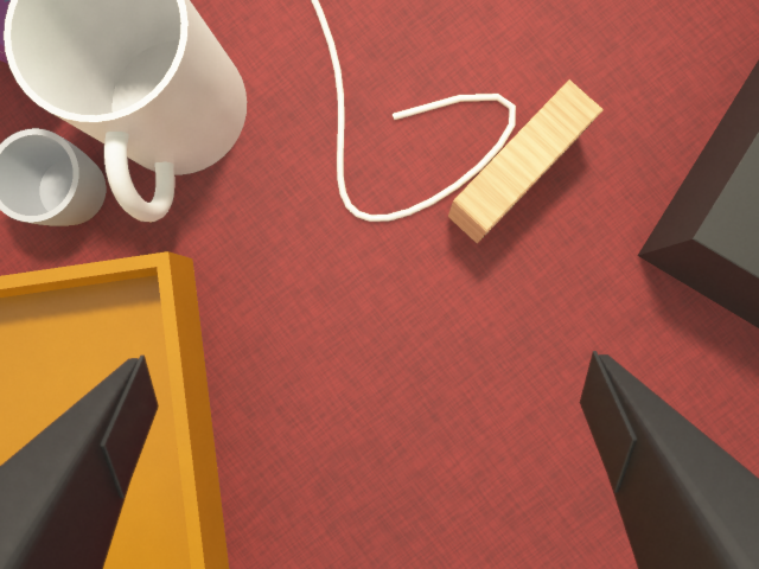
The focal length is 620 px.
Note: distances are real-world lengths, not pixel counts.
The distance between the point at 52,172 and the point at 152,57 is 9.2 centimeters.
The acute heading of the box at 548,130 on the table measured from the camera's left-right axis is 46 degrees.
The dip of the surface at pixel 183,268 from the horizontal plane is 90 degrees.
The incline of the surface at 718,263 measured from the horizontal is 90 degrees.
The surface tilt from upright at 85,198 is 5 degrees.
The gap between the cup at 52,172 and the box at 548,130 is 20.1 centimeters.
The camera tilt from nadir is 5 degrees.
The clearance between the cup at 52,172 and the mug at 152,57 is 1.4 centimeters.
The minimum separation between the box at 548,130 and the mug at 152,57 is 13.4 centimeters.
